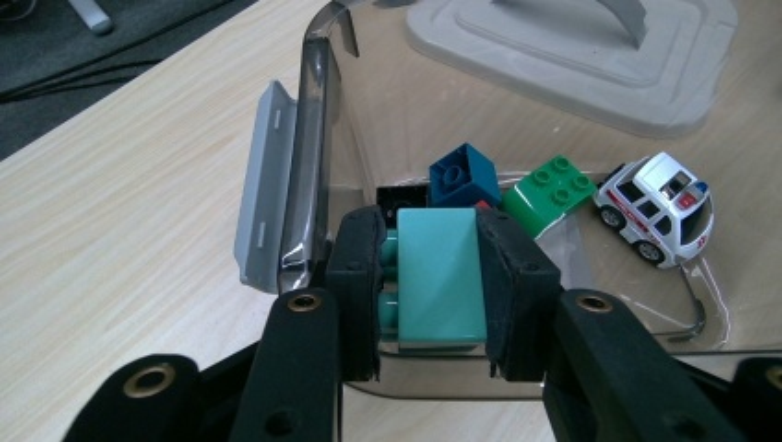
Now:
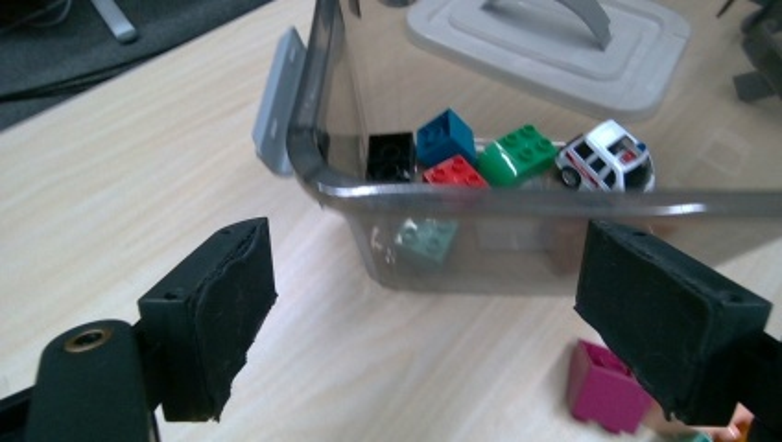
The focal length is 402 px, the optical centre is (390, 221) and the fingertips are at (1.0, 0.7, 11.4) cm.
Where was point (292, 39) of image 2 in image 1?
[276, 97]
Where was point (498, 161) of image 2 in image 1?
[527, 205]
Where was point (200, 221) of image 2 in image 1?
[188, 292]
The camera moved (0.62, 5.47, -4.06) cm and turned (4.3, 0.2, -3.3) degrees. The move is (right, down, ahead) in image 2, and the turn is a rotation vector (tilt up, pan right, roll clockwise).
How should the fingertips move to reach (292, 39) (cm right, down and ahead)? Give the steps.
In image 1: (276, 97)
Lens distortion: small
With the camera's turn undone = (276, 97) rotated by (-4.3, -0.2, 3.3) degrees = (283, 123)
Disparity in y = 123 - 39 = 84 px
Pixels from centre = 123 - 221 = -98 px
Depth = (focal length × move down - pixels from centre × move ahead) / disparity = (402 × 5.47 - (-98) × (-4.06)) / 84 = (2198.94 - 397.88) / 84 = 1801.06 / 84 = 21.4 cm
Right of the camera = (x - centre x) × depth / focal length = (292 - 390) × 21.4 / 402 = -5.2 cm
Down from the camera = (y - centre y) × depth / focal length = (39 - 221) × 21.4 / 402 = -9.7 cm
Offset = (right, down, depth) - fingertips = (-5.2, -9.7, 21.4) - (1.0, 0.7, 11.4) = (-6.2, -10.4, 10.0) cm
Between the fingers? no
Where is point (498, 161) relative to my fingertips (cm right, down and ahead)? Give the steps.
In image 1: (527, 205)
Lens distortion: small
With the camera's turn undone = (527, 205) rotated by (-4.3, -0.2, 3.3) degrees = (525, 243)
Disparity in y = 243 - 161 = 82 px
Pixels from centre = 243 - 221 = 22 px
Depth = (focal length × move down - pixels from centre × move ahead) / disparity = (402 × 5.47 - 22 × (-4.06)) / 82 = (2198.94 - (-89.32)) / 82 = 2288.26 / 82 = 27.9 cm
Right of the camera = (x - centre x) × depth / focal length = (498 - 390) × 27.9 / 402 = 7.5 cm
Down from the camera = (y - centre y) × depth / focal length = (161 - 221) × 27.9 / 402 = -4.2 cm
Offset = (right, down, depth) - fingertips = (7.5, -4.2, 27.9) - (1.0, 0.7, 11.4) = (6.5, -4.9, 16.5) cm
Between the fingers? no
